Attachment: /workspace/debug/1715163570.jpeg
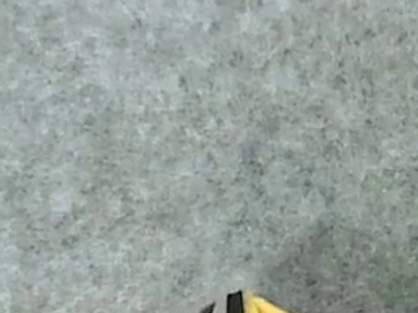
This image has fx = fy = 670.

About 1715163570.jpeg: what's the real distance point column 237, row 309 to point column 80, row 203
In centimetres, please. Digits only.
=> 4.4
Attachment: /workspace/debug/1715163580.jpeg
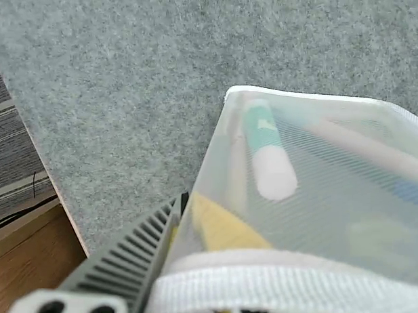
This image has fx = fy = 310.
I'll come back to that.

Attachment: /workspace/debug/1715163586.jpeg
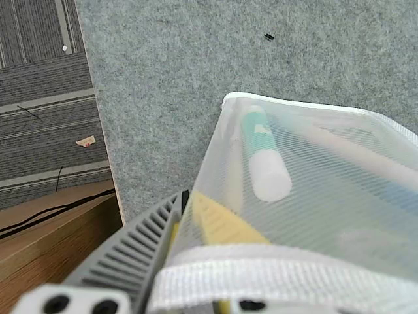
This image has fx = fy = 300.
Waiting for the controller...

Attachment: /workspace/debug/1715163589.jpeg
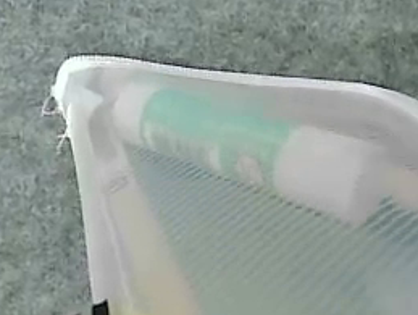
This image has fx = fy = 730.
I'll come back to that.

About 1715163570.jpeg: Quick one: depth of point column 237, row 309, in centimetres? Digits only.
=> 12.2
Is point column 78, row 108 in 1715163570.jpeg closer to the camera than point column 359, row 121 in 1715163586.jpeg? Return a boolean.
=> True
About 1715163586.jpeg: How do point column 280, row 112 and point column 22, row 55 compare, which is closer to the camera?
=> point column 280, row 112
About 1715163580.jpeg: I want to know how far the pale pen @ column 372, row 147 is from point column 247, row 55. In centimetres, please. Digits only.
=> 11.5
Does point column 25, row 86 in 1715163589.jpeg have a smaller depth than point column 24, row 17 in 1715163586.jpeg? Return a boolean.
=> True
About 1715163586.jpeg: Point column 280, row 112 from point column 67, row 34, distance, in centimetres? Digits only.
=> 107.1
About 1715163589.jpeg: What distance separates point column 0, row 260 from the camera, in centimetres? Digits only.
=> 25.5
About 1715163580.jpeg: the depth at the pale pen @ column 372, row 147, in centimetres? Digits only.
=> 19.4
